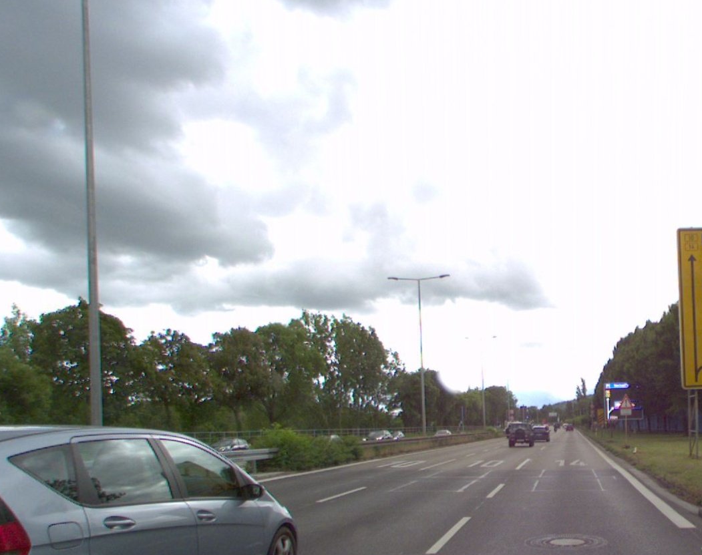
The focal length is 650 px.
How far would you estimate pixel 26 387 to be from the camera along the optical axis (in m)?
36.1

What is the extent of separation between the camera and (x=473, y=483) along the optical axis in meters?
15.8

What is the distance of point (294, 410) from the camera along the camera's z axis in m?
77.4

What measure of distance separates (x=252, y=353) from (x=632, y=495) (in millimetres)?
58880

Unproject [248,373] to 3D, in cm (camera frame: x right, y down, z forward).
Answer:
(-913, 928, 6819)

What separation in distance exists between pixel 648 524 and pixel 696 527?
75 cm

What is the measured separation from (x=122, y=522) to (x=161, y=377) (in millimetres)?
54866

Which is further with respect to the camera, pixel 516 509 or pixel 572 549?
pixel 516 509

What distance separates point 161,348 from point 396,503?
5071 centimetres

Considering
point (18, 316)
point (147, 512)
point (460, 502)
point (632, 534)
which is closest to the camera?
point (147, 512)

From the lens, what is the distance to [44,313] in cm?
5347

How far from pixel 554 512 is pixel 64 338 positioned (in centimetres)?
4874

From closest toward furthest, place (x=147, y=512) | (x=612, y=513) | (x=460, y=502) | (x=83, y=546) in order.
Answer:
(x=83, y=546), (x=147, y=512), (x=612, y=513), (x=460, y=502)

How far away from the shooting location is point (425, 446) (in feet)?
131

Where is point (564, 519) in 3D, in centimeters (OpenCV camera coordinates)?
(313, 355, 905)

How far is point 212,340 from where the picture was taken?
6889 centimetres

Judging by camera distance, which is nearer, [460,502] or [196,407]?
[460,502]

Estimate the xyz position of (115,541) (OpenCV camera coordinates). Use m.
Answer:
(-1.32, 1.53, 4.18)

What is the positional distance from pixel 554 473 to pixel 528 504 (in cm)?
727

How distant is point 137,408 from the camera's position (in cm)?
5425

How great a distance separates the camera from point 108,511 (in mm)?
4354

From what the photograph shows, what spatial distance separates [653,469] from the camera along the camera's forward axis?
16.8 m

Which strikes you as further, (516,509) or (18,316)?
(18,316)
